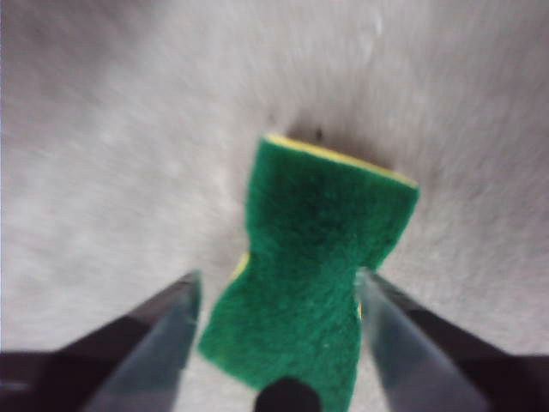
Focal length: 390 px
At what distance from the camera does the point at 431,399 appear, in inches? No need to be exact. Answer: Roughly 3 in from the viewpoint.
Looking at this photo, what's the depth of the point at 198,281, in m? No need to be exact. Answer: Depth: 0.12 m.
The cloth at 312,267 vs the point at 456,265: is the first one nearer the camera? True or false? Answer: True
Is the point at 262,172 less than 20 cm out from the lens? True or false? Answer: True
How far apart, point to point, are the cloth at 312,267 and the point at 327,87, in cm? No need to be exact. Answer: The distance is about 9 cm.
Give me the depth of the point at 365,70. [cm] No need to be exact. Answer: Roughly 18 cm from the viewpoint.
